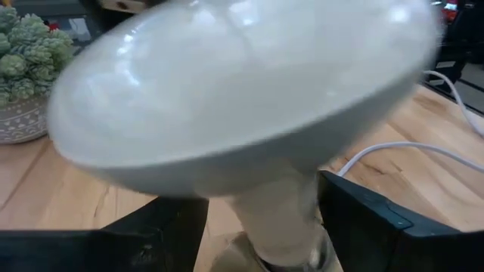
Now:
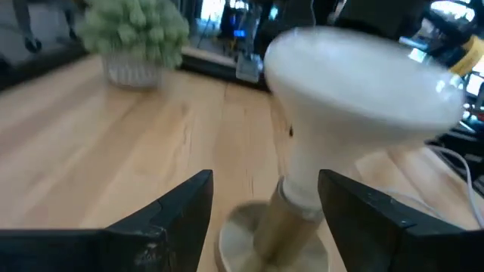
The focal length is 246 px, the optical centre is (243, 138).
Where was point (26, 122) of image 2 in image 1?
out of view
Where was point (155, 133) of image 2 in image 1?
[67, 194]
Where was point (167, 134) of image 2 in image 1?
[84, 189]
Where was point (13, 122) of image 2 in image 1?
out of view
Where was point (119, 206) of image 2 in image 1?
out of view
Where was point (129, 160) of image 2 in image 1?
hidden
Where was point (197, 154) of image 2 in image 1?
[128, 202]
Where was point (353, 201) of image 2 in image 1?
on the gripper
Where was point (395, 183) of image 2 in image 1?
[377, 133]
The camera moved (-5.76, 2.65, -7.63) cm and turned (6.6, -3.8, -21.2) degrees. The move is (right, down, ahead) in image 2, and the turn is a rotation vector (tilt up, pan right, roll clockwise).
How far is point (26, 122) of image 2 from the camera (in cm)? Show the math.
Same point in image 1: out of view, so can't triangulate
Depth by eye ≈ 28.2 cm
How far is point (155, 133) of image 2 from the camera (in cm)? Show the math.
Same point in image 1: (67, 194)
Lens distortion: small
With the camera's turn undone = (67, 194) rotated by (-6.6, 3.8, 21.2) degrees = (75, 157)
Shift in x = 75 - 155 = -80 px
Pixels from centre = 75 - 243 = -168 px
Depth = (focal length · move right - pixels from centre · move ahead) / shift = (246 · (-5.76) - (-168) · (-7.63)) / (-80) = (-1416.96 - 1281.84) / (-80) = -2698.8 / (-80) = 33.7 cm
